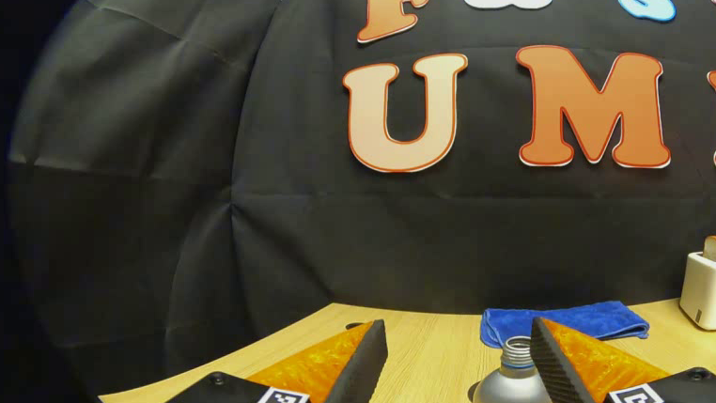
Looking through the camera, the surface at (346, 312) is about 69.0 cm away.
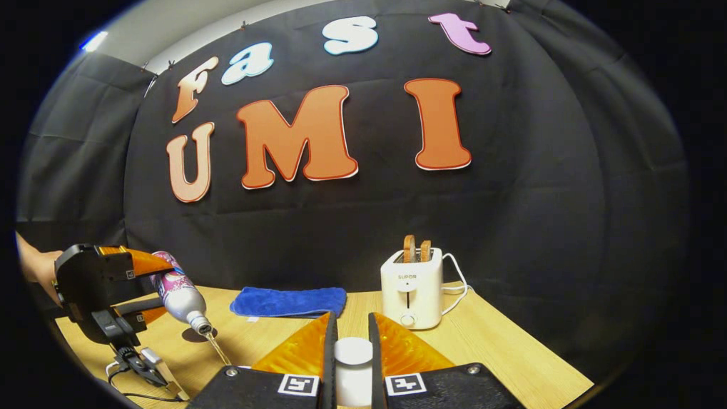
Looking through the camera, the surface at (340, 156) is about 60.7 cm away.
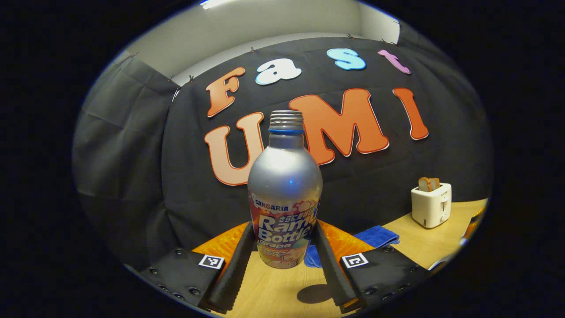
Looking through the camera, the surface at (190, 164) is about 56.8 cm away.
